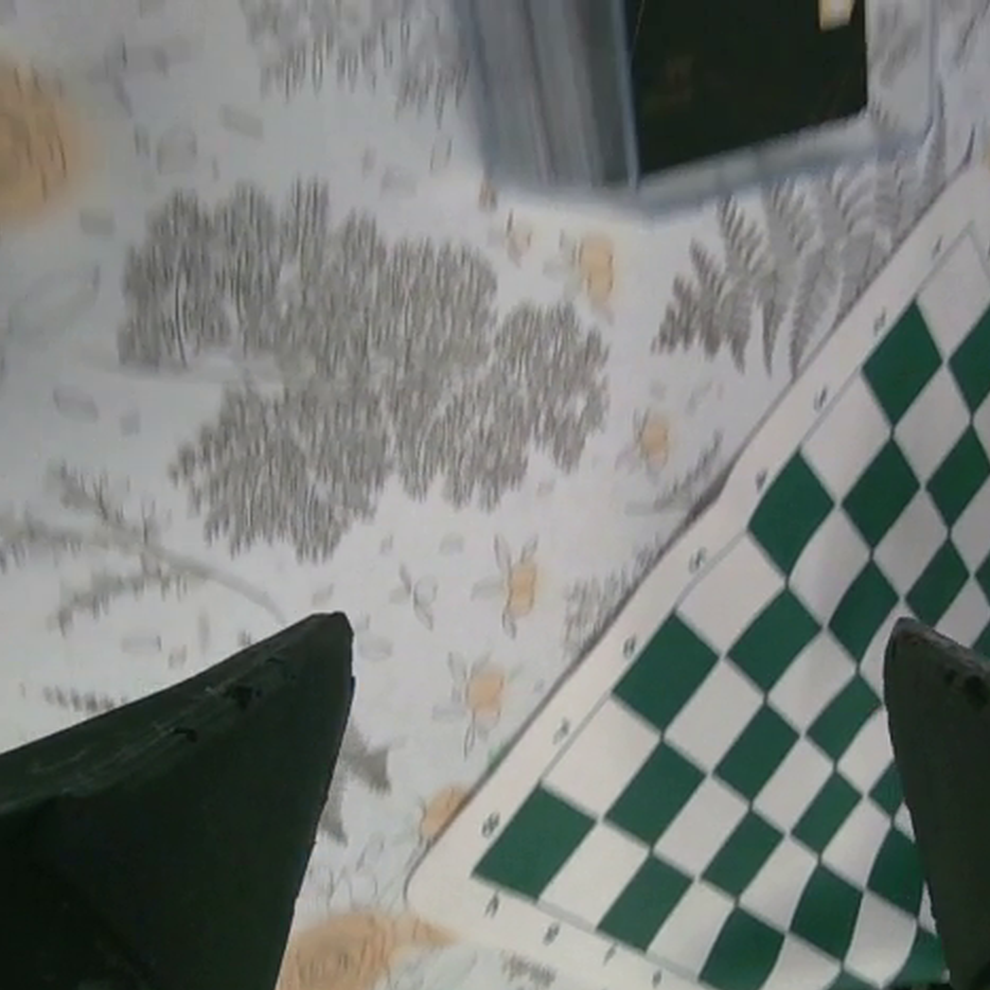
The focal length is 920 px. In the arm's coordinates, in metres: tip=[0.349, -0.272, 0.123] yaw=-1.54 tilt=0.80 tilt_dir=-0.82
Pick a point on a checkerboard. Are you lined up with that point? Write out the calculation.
Checkerboard: pixel (677, 853)
Going straight down, the gripper lands at: (346, 461)
Offset right in the image ≈ 0.115 m
Offset up in the image ≈ -0.188 m
Image right, in the arm's axes = (cos(yaw), sin(yaw)) = (cos(-1.54), sin(-1.54)) = (0.031, -1.000)
Image up, in the arm's axes = (-sin(yaw), cos(yaw)) = (1.000, 0.031)
Move = offset right × image right + offset up × image up = 0.115 × (0.031, -1.000) + (-0.188) × (1.000, 0.031) = (-0.184, -0.121) m
Target = tip + move = (0.349, -0.272) + (-0.184, -0.121) = (0.165, -0.393) m
Distance to move = √((-0.184)² + (-0.121)²) = 0.220 m
Lined up (within 0.02 m)? 0.220 ≥ 0.02, so no
